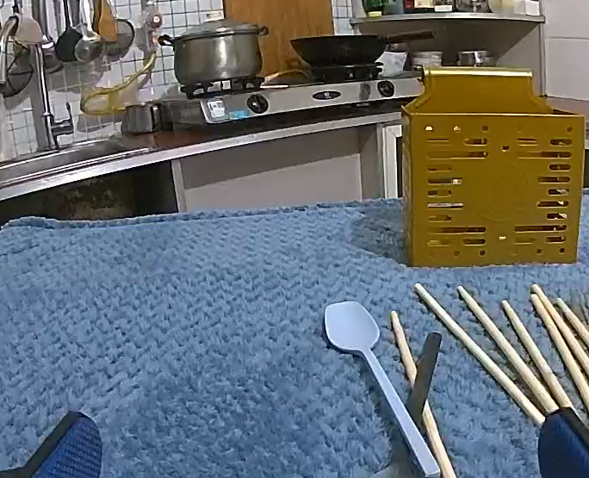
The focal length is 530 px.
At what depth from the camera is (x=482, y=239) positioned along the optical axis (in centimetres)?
42.7

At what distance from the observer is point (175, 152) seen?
114.9 centimetres

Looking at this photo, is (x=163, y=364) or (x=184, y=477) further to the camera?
(x=163, y=364)

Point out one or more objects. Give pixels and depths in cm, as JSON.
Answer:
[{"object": "dark metal spoon", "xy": [394, 467], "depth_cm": 21.8}, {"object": "blue fleece cloth", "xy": [145, 373], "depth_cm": 31.8}, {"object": "yellow slotted utensil holder", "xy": [493, 179], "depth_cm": 41.0}, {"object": "light blue spoon", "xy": [378, 373], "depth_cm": 28.2}]

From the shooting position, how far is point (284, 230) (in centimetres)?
55.3

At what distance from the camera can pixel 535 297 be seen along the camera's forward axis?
36.2 centimetres

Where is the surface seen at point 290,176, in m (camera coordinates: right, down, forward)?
(-0.011, -0.163, 1.397)

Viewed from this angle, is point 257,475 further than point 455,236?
No

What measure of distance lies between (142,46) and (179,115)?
0.38 meters

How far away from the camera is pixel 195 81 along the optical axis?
1.37m

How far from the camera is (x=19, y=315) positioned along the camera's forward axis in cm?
40.4

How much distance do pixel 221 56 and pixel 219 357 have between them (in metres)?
1.17

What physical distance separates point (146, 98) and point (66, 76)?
0.912 ft

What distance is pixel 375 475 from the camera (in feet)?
0.70

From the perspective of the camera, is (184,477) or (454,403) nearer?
(184,477)

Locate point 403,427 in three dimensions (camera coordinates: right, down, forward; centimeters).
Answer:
(5.1, 8.9, 23.6)

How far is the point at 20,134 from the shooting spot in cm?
144.5

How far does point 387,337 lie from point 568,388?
0.400 feet
